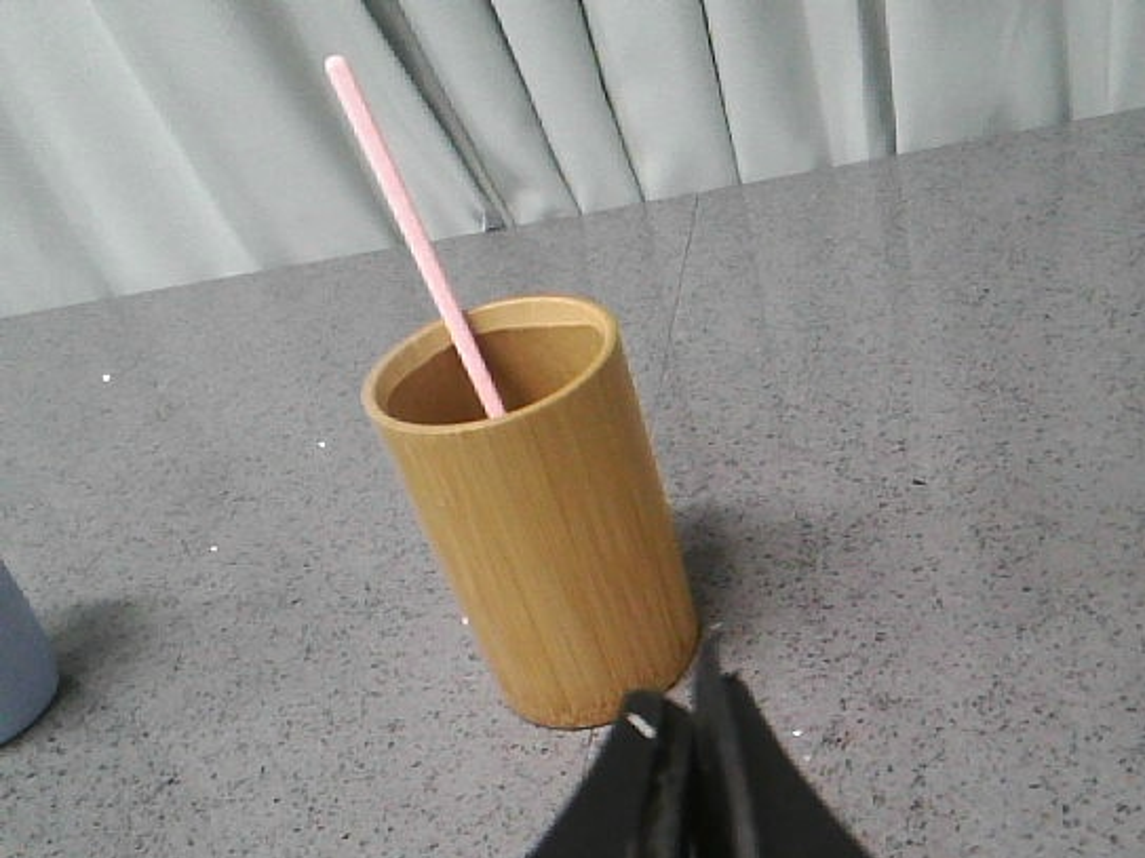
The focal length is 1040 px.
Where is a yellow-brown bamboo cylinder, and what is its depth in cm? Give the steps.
Position in the image: (538, 509)
Edge pixels: (441, 560), (655, 459)
Apparent size = sqrt((655 - 441)^2 + (560 - 459)^2) = 237 px
Actual size: about 7.6 cm
Distance from the camera = focal length * actual size / apparent size = 1040 * 7.6 / 237 = 33.4 cm
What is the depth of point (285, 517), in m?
0.526
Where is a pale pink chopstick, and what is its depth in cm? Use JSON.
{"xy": [416, 235], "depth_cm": 33.7}
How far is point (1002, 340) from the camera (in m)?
0.504
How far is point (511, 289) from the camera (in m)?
0.683
